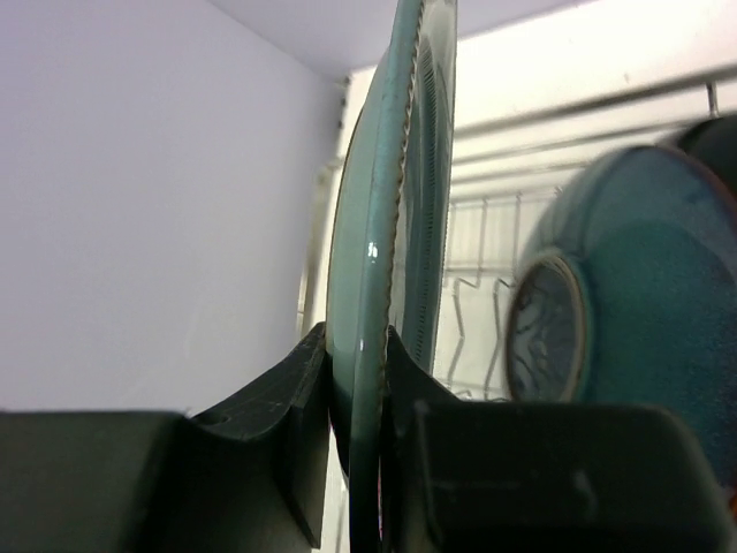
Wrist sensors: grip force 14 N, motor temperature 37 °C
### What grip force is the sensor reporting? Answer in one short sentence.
The reported grip force is 14 N.

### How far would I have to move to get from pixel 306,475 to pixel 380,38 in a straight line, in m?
0.487 m

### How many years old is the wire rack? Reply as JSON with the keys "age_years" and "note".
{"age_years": null, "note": "The rack's age can't be told from the photo."}

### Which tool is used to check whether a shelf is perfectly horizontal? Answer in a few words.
A spirit level

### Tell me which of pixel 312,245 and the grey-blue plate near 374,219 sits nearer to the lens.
The grey-blue plate near 374,219

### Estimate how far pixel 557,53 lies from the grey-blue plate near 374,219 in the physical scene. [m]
0.362 m

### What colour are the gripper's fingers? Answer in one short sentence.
The gripper's fingers are black.

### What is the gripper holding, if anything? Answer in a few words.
A plate, seen edge-on

